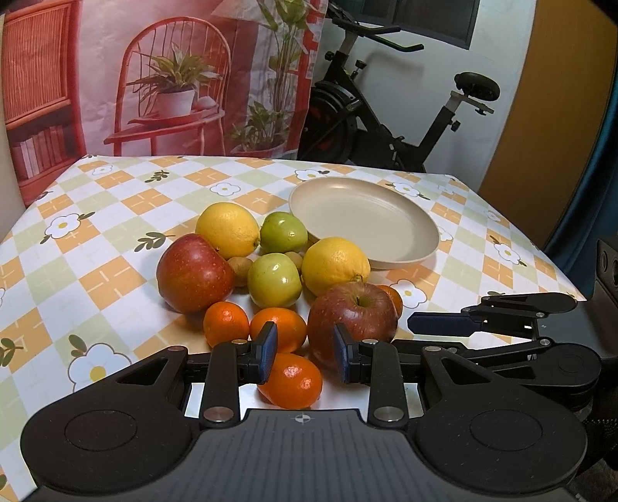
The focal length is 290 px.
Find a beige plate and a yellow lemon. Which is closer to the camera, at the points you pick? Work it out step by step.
Beige plate: at (396, 234), depth ≈ 37.0 cm
Yellow lemon: at (232, 231), depth ≈ 25.2 cm
Compare the depths: 25.2 < 37.0
Closer to the camera: yellow lemon
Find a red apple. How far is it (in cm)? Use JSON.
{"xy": [194, 277], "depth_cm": 19.3}
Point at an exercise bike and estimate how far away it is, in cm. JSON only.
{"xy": [331, 136], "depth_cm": 137.5}
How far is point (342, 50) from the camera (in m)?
1.114
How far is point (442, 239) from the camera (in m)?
0.388
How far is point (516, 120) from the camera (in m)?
0.641
